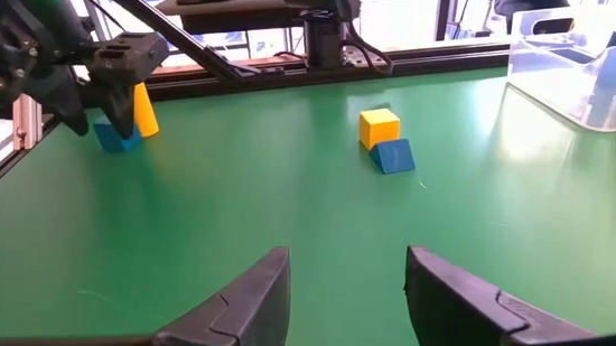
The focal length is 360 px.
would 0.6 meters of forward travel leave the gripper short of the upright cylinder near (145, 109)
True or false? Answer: false
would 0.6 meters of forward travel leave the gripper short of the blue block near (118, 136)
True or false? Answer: false
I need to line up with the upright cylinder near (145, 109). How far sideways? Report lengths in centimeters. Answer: 19.6 centimeters left, approximately.
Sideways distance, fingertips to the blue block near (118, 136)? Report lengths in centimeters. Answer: From here, 21.4 centimeters left.
